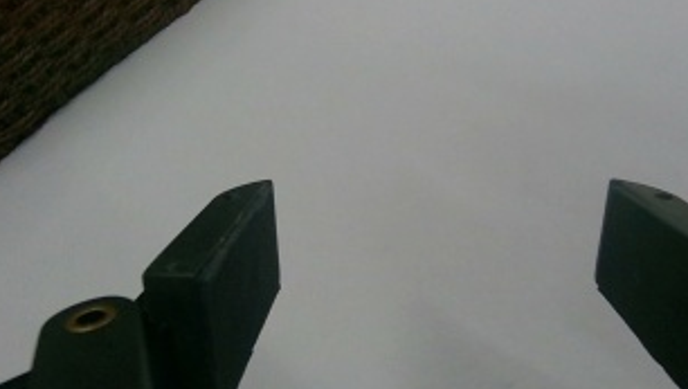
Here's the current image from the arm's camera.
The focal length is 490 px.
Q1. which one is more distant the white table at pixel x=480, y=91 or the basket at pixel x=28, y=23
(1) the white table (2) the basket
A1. (2) the basket

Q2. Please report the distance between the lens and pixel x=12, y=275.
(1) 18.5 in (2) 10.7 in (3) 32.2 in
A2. (2) 10.7 in

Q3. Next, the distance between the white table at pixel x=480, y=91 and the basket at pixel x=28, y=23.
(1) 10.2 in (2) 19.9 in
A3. (1) 10.2 in

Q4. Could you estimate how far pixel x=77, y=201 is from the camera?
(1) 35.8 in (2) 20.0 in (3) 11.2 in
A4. (3) 11.2 in

